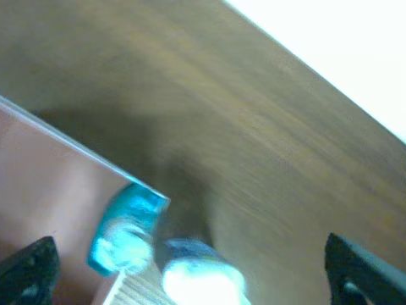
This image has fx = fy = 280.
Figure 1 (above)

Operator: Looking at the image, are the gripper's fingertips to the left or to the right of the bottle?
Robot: Right.
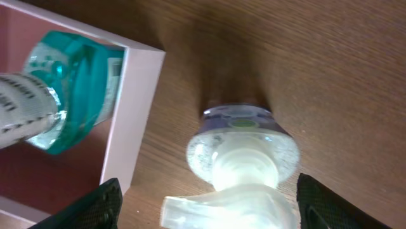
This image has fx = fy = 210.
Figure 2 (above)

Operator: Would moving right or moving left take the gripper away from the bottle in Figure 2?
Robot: Right.
